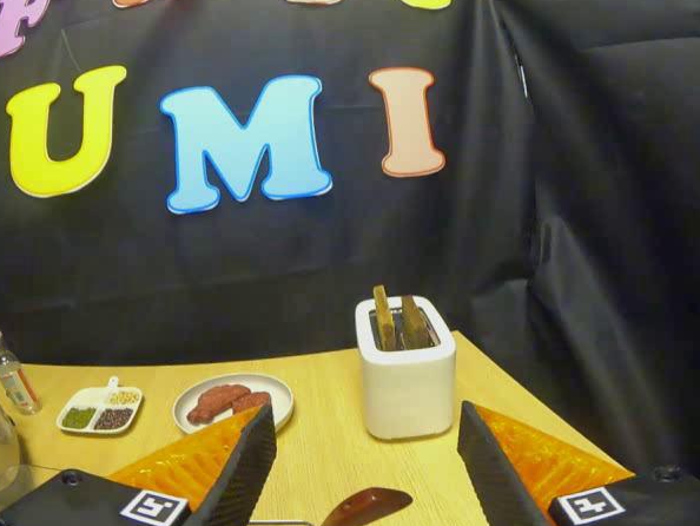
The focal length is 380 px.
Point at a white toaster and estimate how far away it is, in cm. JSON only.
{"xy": [407, 388], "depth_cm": 40.8}
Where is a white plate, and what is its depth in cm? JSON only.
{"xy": [281, 400], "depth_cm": 53.8}
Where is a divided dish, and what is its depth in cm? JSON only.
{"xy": [99, 408], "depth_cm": 47.0}
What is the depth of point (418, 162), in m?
0.931
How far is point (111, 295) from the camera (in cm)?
73.1
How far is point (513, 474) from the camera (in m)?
0.083
